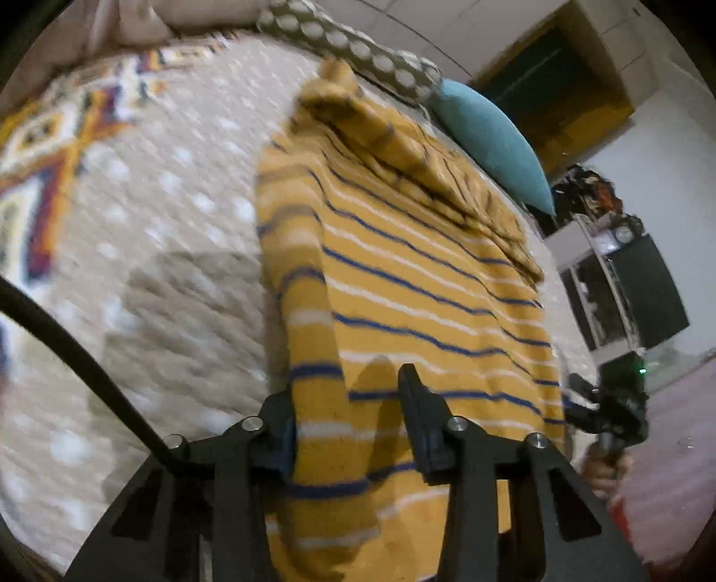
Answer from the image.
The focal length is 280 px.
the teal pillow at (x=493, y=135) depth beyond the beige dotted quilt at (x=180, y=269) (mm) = 363
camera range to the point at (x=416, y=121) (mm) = 456
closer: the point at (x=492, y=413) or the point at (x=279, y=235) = point at (x=279, y=235)
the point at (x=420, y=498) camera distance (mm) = 108
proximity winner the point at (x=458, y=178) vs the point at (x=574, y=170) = point at (x=458, y=178)
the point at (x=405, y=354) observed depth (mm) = 152
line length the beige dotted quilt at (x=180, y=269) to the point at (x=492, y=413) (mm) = 210
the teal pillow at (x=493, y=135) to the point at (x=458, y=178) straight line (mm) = 320
